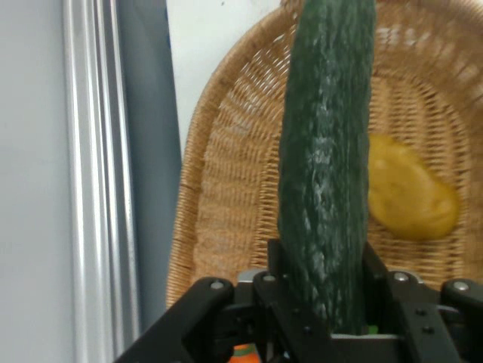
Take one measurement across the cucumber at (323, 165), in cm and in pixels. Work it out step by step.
Physical span ≈ 3.0 cm
Edges: (279, 163), (367, 167)
Span in pixels = √((367 - 279)² + (167 - 163)²) = 88 px
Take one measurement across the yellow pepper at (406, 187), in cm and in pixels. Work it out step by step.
Physical span ≈ 5.0 cm
Edges: (377, 219), (426, 166)
Span in pixels = √((426 - 377)² + (219 - 166)²) = 72 px
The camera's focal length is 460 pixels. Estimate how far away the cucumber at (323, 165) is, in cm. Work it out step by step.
Depth = focal length · physical span / span in pixels = 460 · 3.0 / 88 = 15.7 cm
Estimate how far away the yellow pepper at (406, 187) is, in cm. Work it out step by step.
Depth = focal length · physical span / span in pixels = 460 · 5.0 / 72 = 31.9 cm
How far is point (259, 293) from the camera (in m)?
0.13
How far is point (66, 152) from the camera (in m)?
0.66
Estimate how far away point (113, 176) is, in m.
0.65
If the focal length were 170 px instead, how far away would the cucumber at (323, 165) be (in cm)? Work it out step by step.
Depth = focal length · physical span / span in pixels = 170 · 3.0 / 88 = 5.8 cm
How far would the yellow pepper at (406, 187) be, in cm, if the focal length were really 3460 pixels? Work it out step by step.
Depth = focal length · physical span / span in pixels = 3460 · 5.0 / 72 = 240.3 cm
